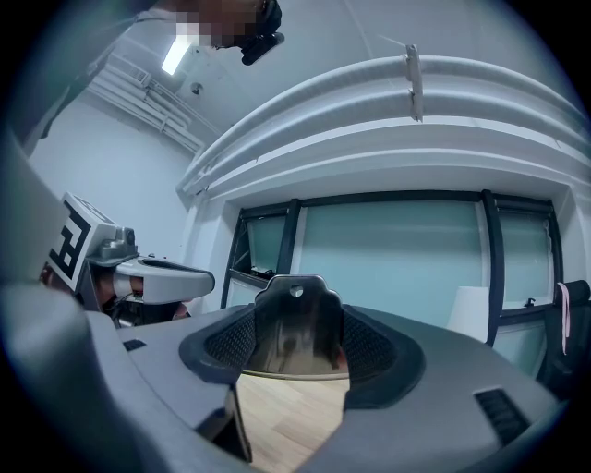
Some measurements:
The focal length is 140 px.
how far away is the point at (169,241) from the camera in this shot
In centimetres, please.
181.6 cm
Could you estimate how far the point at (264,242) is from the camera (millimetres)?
1776 mm
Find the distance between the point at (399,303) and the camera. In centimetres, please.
78.7 cm
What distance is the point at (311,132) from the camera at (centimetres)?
80.4 cm
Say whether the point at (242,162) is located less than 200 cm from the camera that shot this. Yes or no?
Yes
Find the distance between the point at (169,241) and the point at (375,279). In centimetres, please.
283.5 cm
